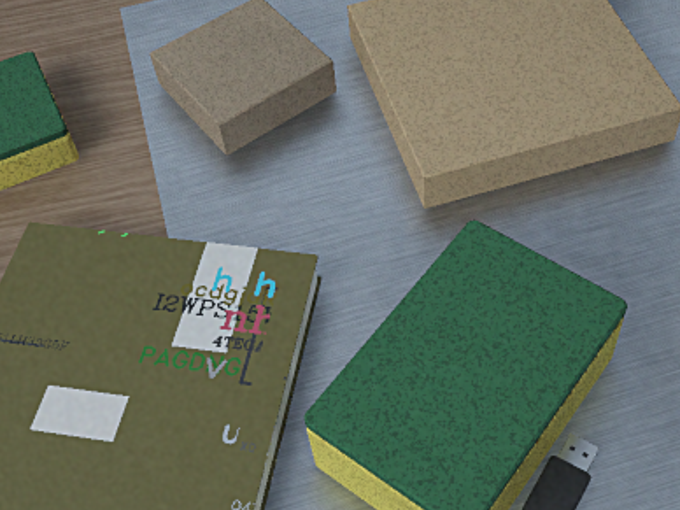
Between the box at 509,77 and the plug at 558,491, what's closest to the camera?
The plug.
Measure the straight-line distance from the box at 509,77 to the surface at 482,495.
8.5 in.
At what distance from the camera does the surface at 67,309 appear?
16.0 in.
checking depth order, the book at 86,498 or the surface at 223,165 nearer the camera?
The book at 86,498.
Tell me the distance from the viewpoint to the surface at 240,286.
16.0 in.
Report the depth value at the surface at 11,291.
16.3 in.
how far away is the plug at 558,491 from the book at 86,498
6.8 in.
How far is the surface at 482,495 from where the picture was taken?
12.6 in.
